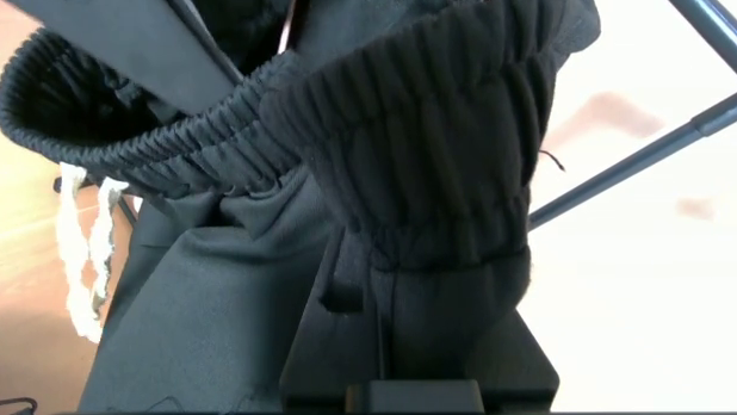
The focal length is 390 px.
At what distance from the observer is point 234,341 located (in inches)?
5.54

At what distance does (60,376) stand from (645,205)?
1.244 m

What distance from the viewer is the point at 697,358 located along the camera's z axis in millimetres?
653

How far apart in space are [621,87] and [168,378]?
0.697 meters

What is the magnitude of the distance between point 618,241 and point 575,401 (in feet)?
1.253

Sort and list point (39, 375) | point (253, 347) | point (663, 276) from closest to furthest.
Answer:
point (253, 347) → point (663, 276) → point (39, 375)

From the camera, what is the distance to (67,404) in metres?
0.843

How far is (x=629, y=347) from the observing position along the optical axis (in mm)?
716

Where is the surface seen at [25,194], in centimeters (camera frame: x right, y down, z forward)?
(-89.8, -3.2, 98.6)

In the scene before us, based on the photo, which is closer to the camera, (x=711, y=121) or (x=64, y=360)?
(x=711, y=121)

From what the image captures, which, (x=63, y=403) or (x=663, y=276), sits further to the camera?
(x=63, y=403)

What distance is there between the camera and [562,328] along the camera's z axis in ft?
2.581

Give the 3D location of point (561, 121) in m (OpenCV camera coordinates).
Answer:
(0.334, -0.151, 0.672)

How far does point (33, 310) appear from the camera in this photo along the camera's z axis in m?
0.887

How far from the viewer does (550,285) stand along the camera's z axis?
78.3 centimetres

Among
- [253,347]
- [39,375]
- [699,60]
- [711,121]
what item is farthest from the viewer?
[39,375]

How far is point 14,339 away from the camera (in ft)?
2.772

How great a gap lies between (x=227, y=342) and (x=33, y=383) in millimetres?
1028

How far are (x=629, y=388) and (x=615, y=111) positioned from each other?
20.81 inches

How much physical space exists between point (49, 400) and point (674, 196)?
4.214 ft

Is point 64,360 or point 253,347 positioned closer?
point 253,347

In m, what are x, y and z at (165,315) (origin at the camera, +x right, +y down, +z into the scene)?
(-0.083, 0.044, 0.155)

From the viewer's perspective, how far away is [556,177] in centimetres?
68.6
